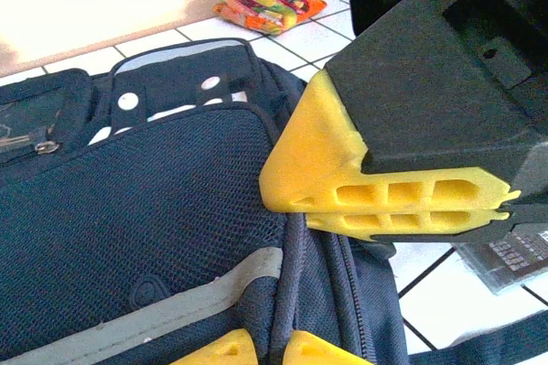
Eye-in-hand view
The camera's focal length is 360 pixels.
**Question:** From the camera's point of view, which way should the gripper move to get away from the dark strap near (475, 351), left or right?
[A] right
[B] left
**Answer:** B

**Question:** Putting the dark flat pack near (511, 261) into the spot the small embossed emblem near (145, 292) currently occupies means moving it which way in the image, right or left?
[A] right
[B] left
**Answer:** B

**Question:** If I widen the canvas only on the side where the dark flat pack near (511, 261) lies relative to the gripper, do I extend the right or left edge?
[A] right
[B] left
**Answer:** A

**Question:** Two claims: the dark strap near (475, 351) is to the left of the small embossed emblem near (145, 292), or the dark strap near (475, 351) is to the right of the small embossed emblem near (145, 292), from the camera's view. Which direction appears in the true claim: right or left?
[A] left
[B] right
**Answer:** B

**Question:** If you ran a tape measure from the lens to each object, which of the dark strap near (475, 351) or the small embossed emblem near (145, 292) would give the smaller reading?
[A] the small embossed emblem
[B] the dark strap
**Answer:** A

